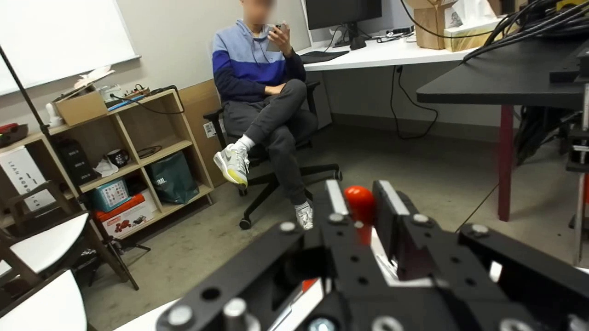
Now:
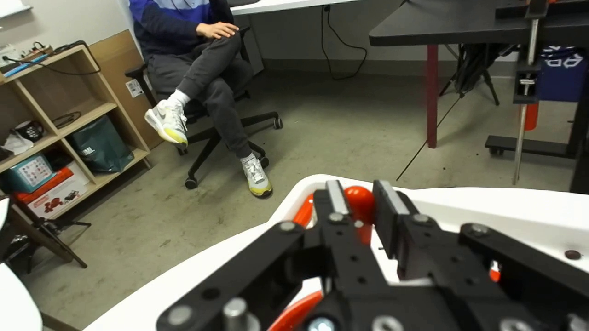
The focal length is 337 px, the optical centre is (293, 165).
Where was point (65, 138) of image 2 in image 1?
[144, 167]
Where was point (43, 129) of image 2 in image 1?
[129, 157]
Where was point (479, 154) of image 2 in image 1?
[561, 235]
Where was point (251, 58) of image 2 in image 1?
[319, 111]
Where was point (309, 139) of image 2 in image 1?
hidden
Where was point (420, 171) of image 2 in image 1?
hidden
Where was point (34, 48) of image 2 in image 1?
[135, 89]
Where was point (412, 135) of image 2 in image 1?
[481, 204]
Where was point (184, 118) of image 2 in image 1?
[247, 161]
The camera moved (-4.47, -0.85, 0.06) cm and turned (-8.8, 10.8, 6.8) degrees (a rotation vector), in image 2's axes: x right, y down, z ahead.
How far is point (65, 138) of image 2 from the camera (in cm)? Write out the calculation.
In image 1: (144, 167)
Lens distortion: small
With the camera's turn undone = (144, 167) rotated by (8.8, -10.8, -6.8) degrees = (57, 136)
Shift in x = 57 - 65 = -8 px, too small to triangulate
Depth ≈ 186.8 cm
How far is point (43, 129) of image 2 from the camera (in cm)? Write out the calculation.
In image 1: (129, 157)
Lens distortion: small
With the camera's turn undone = (129, 157) rotated by (8.8, -10.8, -6.8) degrees = (36, 127)
Shift in x = 36 - 43 = -7 px, too small to triangulate
Depth ≈ 182.5 cm
